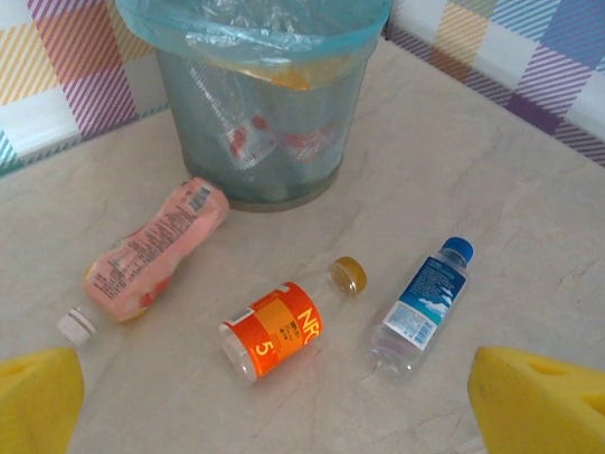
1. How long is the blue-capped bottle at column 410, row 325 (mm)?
159 mm
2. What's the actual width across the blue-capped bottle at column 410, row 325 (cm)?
4.2 cm
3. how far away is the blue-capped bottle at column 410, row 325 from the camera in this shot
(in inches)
15.2 in
